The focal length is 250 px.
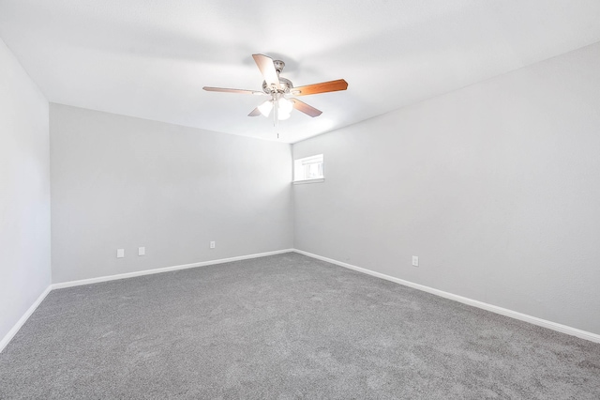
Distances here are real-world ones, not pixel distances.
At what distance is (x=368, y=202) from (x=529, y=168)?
1783 millimetres

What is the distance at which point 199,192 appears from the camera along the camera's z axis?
4066 mm

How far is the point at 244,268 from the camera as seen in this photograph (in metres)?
3.90

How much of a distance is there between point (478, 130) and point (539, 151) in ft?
1.75

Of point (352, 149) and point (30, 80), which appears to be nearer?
point (30, 80)

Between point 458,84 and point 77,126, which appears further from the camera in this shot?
point 77,126

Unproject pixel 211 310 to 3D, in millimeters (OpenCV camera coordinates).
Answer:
(-870, 1082, 2434)

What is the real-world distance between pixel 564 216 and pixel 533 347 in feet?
3.49

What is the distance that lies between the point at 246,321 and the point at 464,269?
7.45ft

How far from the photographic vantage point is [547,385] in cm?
143

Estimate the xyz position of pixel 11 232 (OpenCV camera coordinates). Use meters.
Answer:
(-2.34, 0.26, 2.01)

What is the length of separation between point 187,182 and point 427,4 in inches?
144

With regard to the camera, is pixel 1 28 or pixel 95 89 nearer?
pixel 1 28

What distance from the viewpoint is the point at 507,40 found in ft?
6.09

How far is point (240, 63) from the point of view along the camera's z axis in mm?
2129

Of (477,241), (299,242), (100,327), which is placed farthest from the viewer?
(299,242)

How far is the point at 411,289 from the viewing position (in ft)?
9.78

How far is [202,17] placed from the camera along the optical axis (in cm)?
161

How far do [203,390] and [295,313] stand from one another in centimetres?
109

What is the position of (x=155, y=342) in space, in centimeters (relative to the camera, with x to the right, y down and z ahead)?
(-110, 108, 188)

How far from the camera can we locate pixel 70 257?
122 inches

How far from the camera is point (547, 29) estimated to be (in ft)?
5.67

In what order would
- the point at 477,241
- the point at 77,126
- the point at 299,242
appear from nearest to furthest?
the point at 477,241 < the point at 77,126 < the point at 299,242
